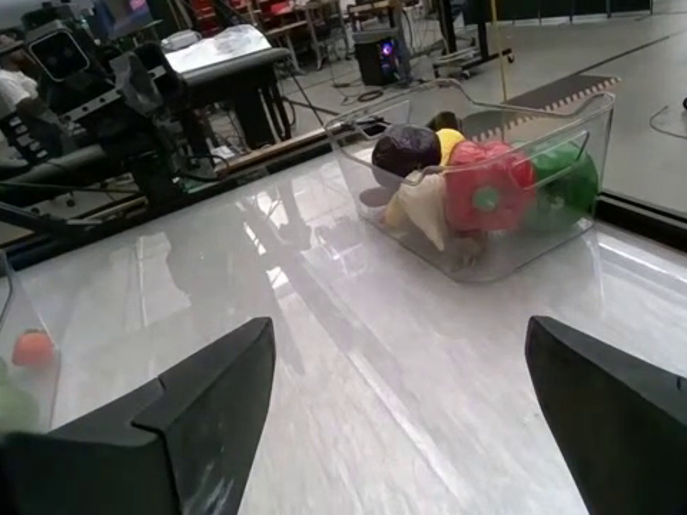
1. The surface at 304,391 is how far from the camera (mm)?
331
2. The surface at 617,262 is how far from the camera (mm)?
359
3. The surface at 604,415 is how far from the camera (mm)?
77
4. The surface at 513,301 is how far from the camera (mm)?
353
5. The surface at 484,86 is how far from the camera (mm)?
3858
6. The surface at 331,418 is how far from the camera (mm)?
302
